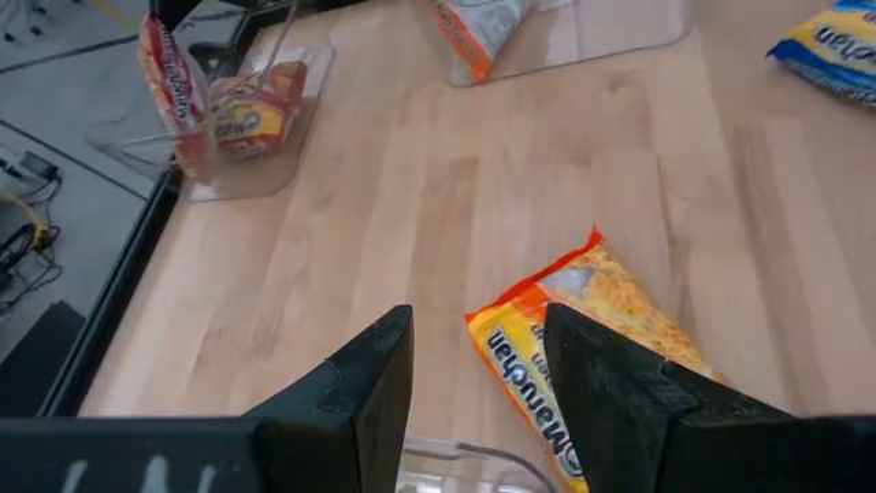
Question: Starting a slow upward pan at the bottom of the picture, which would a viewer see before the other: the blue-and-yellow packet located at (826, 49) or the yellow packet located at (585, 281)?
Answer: the yellow packet

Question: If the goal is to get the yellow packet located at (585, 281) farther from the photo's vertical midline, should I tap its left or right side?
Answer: left

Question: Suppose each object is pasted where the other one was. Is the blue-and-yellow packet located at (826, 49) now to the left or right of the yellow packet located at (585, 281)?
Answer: left

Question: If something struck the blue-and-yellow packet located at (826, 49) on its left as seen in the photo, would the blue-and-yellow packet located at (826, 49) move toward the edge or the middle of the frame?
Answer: the edge

